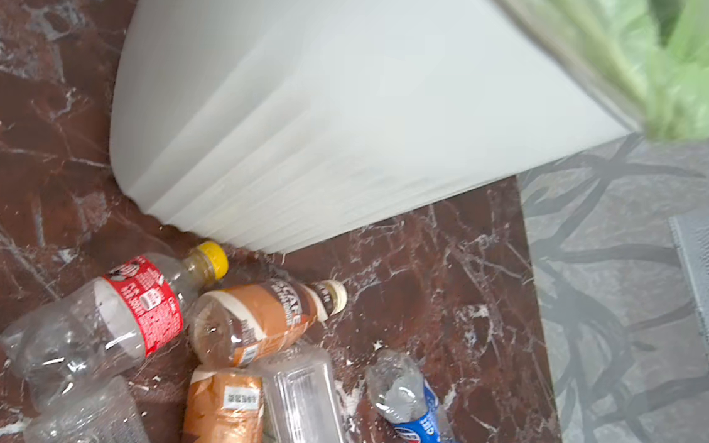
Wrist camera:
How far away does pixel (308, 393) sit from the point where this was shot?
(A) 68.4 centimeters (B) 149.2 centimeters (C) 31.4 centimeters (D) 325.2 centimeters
C
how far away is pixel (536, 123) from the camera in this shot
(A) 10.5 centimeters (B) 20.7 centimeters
B
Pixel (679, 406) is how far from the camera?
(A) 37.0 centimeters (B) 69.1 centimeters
B
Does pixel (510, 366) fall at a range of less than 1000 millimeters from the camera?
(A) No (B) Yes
B
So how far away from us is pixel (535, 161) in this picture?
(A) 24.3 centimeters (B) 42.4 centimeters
A
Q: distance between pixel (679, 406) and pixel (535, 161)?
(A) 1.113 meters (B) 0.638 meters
B
